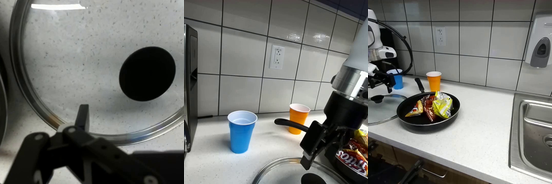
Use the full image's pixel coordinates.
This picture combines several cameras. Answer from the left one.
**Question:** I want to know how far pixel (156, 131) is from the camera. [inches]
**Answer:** Estimated at 11.8in.

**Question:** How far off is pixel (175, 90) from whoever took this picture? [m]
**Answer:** Its depth is about 0.274m.

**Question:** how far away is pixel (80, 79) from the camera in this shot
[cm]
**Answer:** That's 25.0cm.

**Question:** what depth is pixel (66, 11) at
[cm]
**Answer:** Maybe 21.2cm.

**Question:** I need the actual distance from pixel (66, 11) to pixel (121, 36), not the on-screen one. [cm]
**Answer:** 7.0cm

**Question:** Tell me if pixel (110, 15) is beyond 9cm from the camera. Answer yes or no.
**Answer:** Yes

